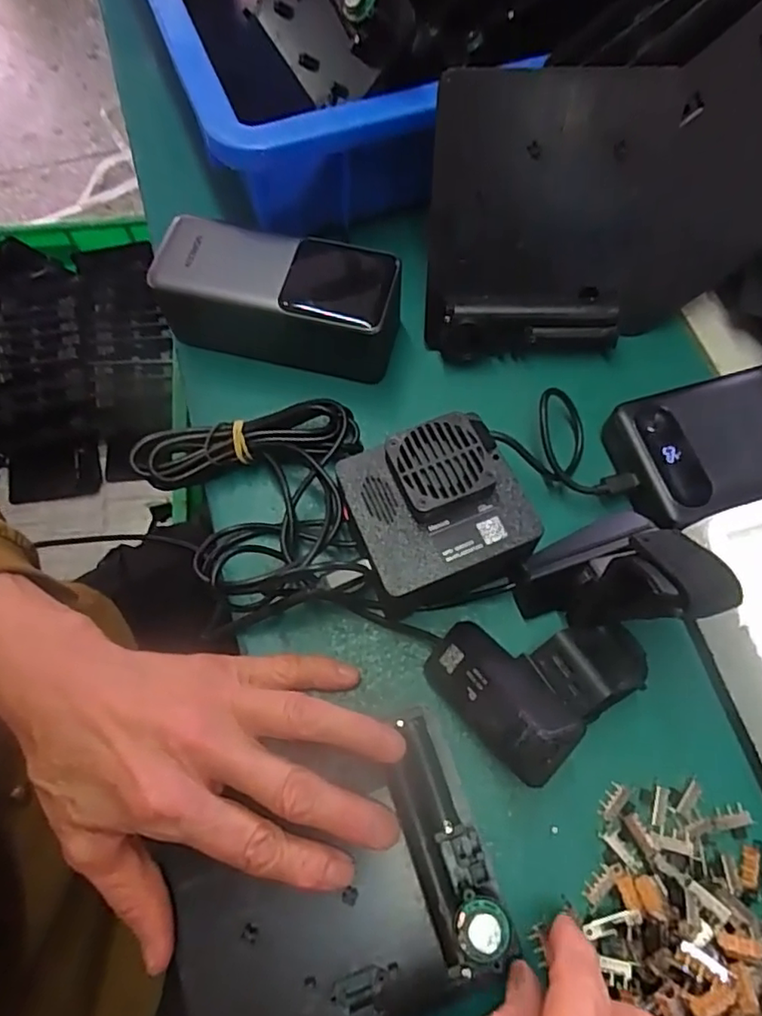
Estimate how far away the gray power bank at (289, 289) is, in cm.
32.9
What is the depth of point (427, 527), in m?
0.248
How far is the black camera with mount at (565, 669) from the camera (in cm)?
24.7
